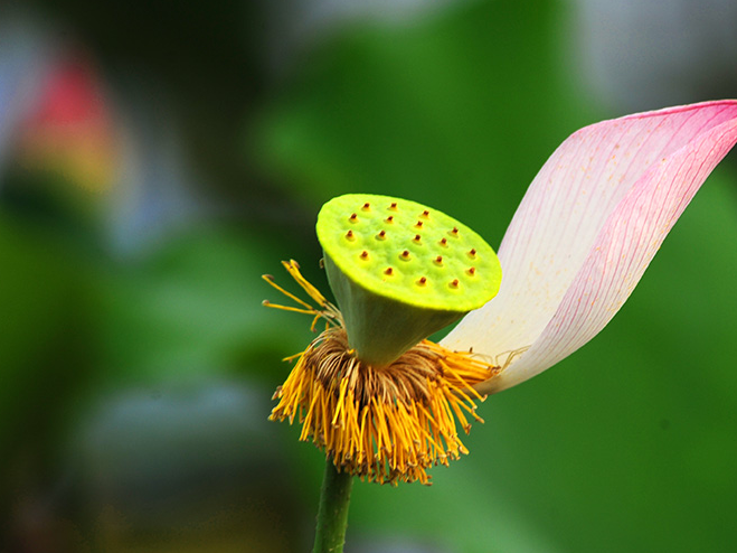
What's the depth of the pink and white petal @ [586, 225] in this frame?
A) 16.4cm
B) 35.5cm
B

What's the distance from my viewpoint to the lotus flower @ [459, 277]?
A) 33.8cm
B) 17.1cm
C) 131.5cm
D) 66.6cm
A

Estimate depth: the lotus seed pod @ [399, 272].
A) 16.3cm
B) 3.9cm
C) 33.2cm
D) 8.0cm
C

how far is it the lotus seed pod @ [399, 272] to the pink and white petal @ [586, 225]
A) 2.4cm
B) 4.8cm
C) 3.4cm
D) 1.7cm
B

Estimate, in the real 3D scene, the distance from the stamen cluster @ [378, 401] to the lotus flower @ [459, 277].
A) 2.0cm
B) 3.6cm
C) 6.5cm
D) 11.7cm
B

